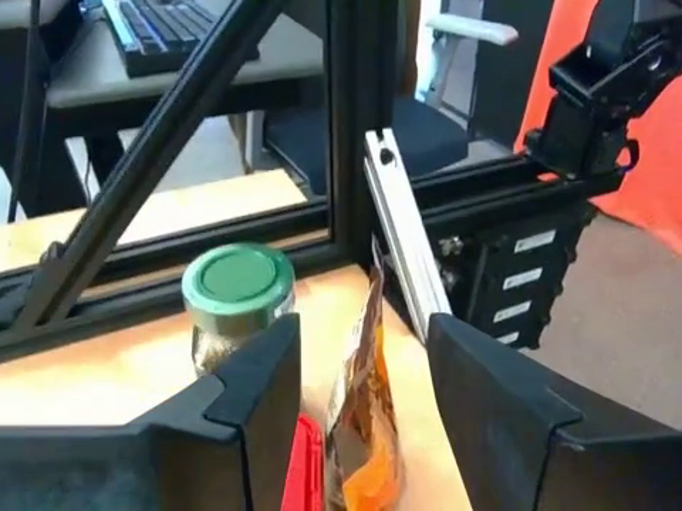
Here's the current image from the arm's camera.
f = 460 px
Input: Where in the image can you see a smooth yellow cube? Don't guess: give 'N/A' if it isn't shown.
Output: N/A
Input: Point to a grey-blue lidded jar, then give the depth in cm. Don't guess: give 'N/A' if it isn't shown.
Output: N/A
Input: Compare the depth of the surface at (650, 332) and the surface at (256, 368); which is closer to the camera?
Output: the surface at (256, 368)
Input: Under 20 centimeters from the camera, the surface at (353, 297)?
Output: no
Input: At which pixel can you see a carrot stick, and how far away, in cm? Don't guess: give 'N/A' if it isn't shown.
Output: N/A
